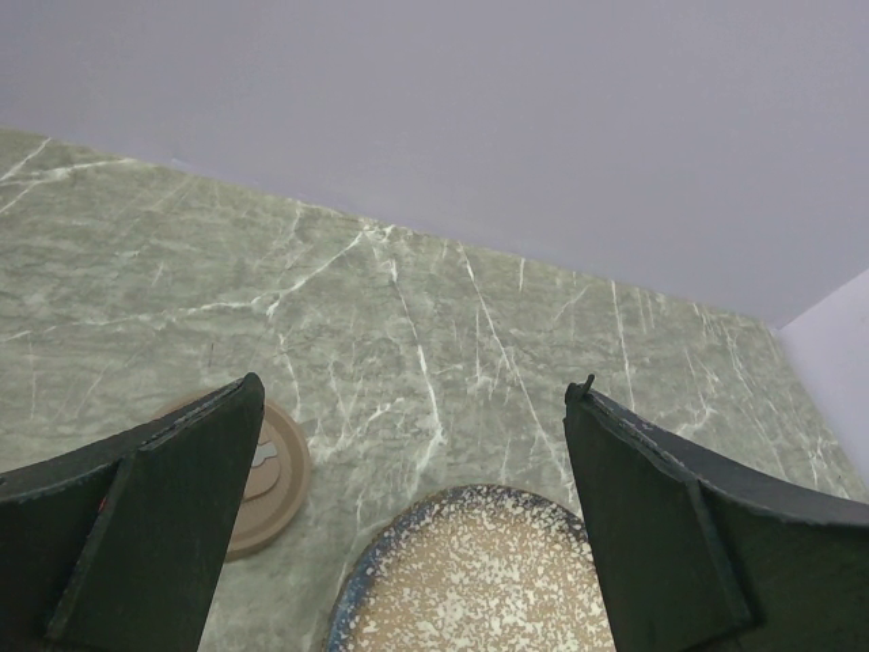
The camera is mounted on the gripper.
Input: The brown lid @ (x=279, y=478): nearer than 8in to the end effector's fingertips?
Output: no
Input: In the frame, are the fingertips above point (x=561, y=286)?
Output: No.
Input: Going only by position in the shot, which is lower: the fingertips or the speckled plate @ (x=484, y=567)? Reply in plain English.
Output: In the shot, the speckled plate @ (x=484, y=567) appears lower than the fingertips.
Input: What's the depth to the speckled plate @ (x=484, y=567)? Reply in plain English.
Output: Maybe 15.5in.
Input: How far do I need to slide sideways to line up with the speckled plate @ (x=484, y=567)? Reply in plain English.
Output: Estimate: 1.7in right.
